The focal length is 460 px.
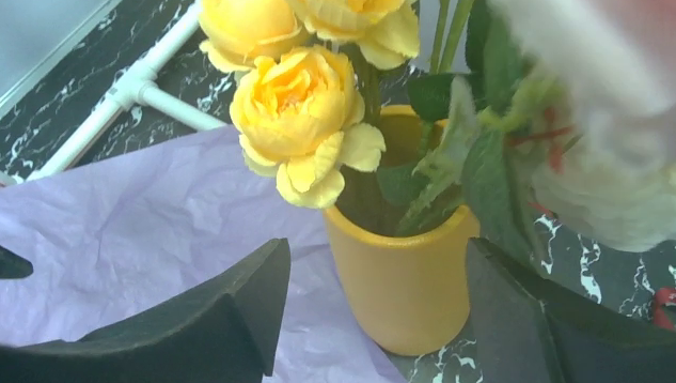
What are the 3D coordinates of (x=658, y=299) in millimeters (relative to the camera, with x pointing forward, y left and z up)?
(435, -323, -109)

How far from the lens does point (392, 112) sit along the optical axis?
0.261 metres

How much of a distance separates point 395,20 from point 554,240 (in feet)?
1.345

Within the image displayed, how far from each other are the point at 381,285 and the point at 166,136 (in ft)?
1.475

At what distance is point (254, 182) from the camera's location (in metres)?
0.525

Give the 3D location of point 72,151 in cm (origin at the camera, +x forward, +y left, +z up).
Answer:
(61.8, 33.5, 5.1)

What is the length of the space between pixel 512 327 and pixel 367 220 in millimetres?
156

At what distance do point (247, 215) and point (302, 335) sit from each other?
0.455ft

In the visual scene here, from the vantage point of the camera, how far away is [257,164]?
0.588 feet

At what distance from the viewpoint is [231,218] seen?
520 millimetres

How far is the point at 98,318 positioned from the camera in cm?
53.2

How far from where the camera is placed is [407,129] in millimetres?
262

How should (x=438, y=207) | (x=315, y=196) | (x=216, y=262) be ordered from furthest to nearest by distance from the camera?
1. (x=216, y=262)
2. (x=438, y=207)
3. (x=315, y=196)

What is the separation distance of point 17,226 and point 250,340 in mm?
563

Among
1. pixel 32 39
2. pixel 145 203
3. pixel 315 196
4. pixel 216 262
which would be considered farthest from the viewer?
pixel 32 39

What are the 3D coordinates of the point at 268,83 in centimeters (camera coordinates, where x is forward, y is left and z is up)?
(17.3, 2.5, 3.9)

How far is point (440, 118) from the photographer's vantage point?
18.7 cm

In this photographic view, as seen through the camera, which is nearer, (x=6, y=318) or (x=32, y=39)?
(x=6, y=318)

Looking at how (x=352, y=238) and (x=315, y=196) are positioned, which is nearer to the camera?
(x=315, y=196)

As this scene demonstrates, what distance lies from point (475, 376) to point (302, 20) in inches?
15.70

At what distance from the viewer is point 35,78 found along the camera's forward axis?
72.1cm

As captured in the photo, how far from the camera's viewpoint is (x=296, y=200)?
0.594 feet

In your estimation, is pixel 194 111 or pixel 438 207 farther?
pixel 194 111
